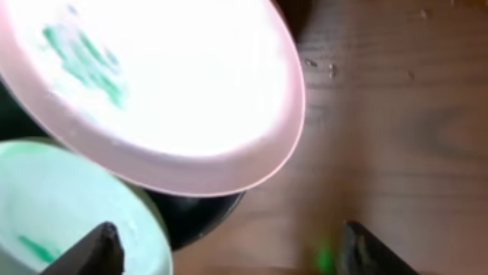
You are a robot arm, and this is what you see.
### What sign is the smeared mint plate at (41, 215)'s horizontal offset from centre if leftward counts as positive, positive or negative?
positive

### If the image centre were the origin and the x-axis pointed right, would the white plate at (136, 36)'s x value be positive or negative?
negative

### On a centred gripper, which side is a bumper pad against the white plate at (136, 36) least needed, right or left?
right

